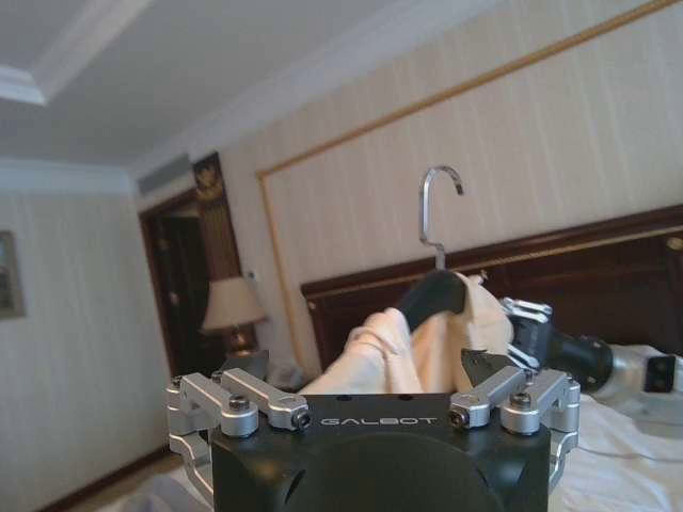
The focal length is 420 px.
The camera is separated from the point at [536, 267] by 6 feet.
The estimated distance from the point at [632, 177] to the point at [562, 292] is 2 feet.
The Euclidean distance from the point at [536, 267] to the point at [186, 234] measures 10 feet.
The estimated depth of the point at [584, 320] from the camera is 6 feet.
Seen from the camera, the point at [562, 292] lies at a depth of 6 feet.
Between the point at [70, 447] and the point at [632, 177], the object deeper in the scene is the point at [70, 447].
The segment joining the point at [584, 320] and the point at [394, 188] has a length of 4 feet.
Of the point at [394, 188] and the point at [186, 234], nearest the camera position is the point at [394, 188].
